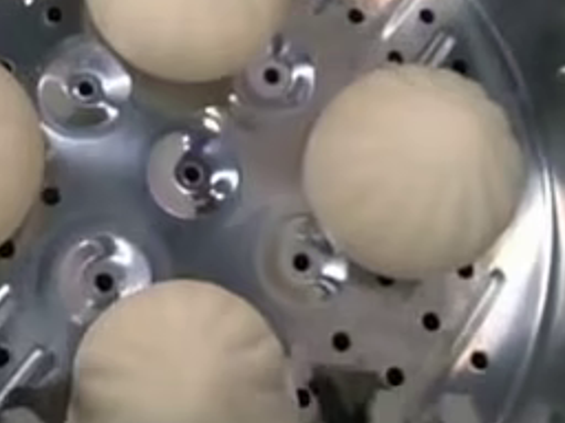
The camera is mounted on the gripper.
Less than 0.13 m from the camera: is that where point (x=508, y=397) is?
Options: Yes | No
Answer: No
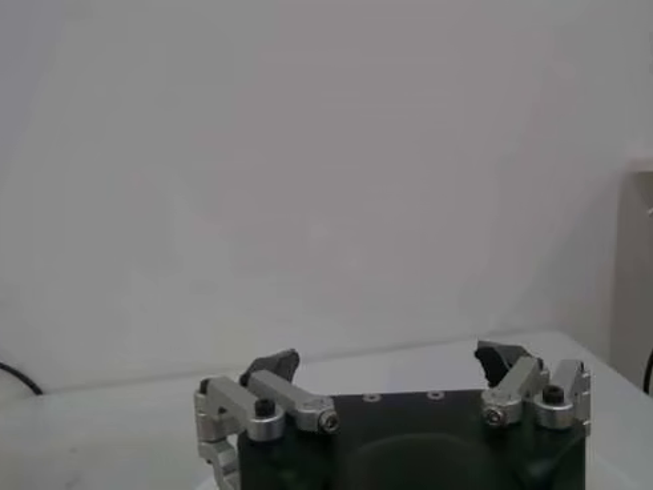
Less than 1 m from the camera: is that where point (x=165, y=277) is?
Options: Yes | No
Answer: Yes
